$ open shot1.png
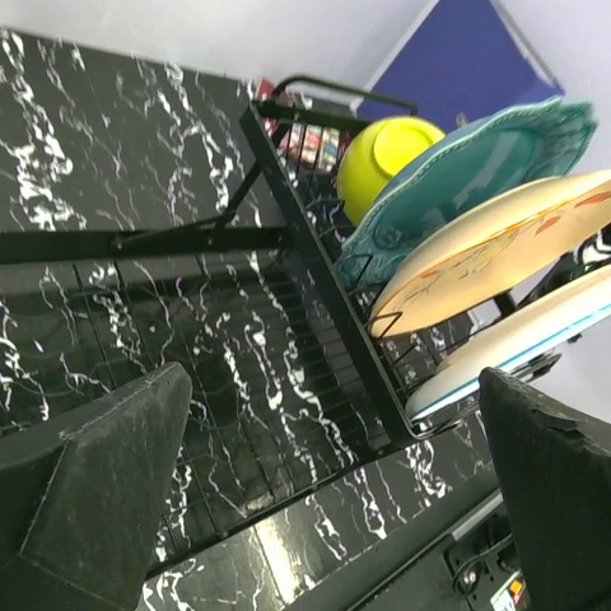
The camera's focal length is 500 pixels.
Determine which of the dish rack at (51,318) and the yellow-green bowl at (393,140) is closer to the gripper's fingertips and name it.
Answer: the yellow-green bowl
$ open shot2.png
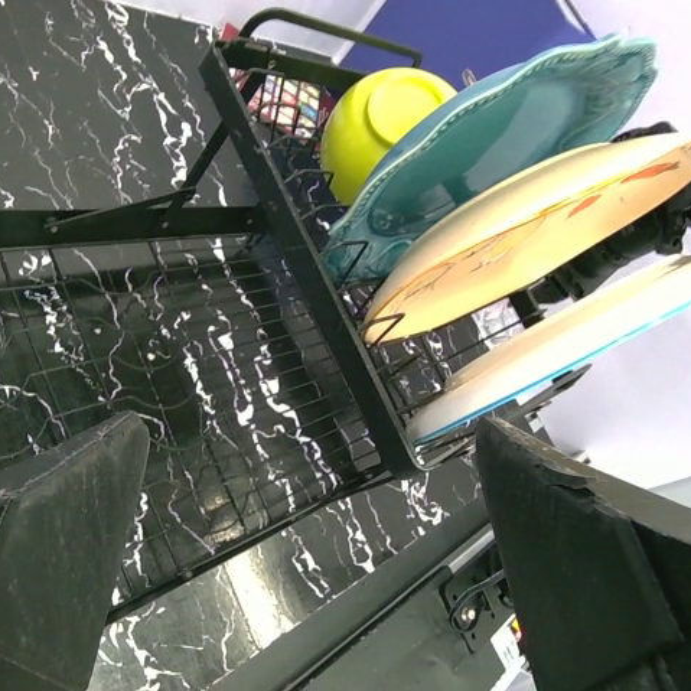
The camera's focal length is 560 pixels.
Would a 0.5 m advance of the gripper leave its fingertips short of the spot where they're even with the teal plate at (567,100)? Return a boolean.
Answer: false
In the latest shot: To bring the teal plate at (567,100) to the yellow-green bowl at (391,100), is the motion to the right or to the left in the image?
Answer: left
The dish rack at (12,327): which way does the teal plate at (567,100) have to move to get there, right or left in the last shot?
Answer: left
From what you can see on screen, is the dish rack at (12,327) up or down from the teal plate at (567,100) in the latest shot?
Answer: down
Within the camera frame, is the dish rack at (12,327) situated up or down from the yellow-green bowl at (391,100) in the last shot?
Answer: down
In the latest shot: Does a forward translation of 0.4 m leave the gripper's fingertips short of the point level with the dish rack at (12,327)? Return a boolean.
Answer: false
